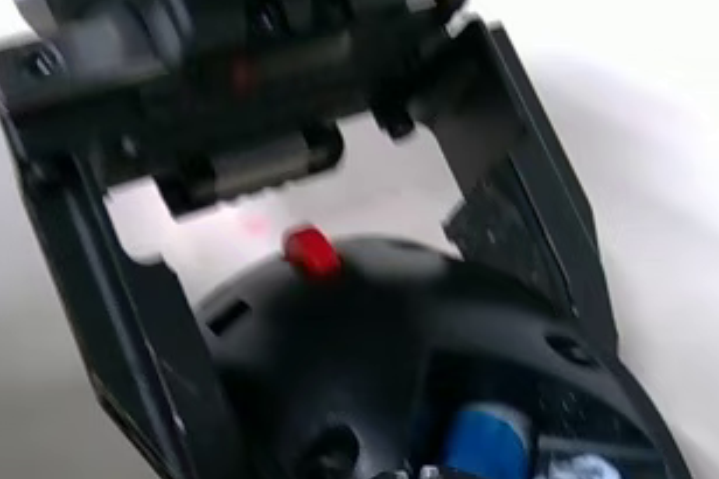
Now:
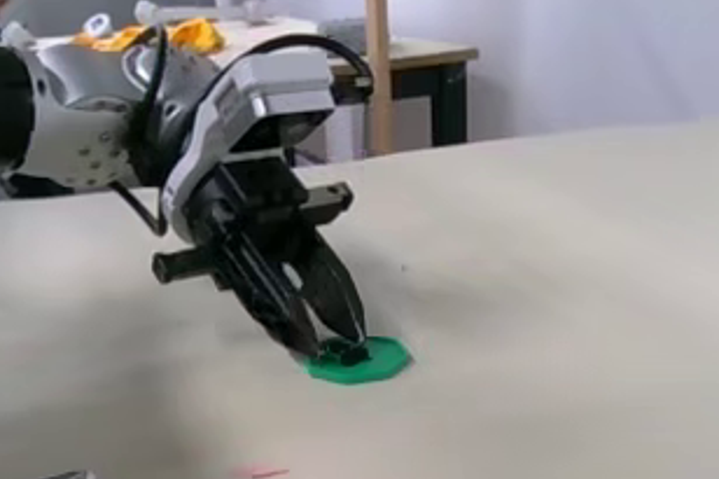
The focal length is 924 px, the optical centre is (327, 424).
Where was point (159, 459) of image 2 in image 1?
hidden
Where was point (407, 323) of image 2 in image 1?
out of view
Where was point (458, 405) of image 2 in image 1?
hidden
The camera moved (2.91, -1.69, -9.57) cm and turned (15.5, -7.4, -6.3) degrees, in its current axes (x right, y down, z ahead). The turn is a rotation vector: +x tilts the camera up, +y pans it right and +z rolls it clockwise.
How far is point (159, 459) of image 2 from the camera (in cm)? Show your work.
In image 1: hidden, so can't triangulate
Depth ≈ 36.3 cm
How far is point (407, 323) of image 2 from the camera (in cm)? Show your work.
In image 1: out of view, so can't triangulate
Depth ≈ 46.2 cm
